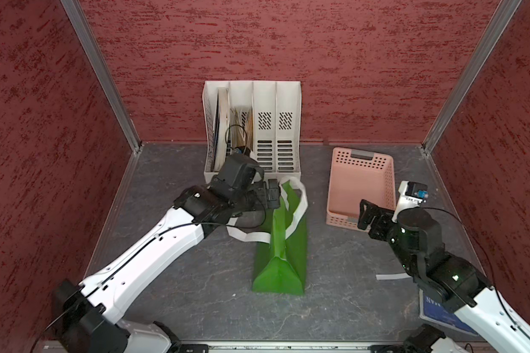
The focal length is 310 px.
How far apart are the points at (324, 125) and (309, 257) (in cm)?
52.5
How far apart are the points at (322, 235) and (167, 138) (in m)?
0.736
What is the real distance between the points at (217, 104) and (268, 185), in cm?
43.9
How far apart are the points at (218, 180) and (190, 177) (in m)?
0.592
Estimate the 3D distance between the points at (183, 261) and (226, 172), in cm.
48.2
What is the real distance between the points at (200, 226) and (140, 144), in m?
0.887
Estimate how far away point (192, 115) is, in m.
1.170
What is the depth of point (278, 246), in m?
0.700
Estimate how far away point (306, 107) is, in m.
1.132
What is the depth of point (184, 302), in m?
0.848
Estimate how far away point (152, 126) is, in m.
1.207
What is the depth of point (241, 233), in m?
0.786
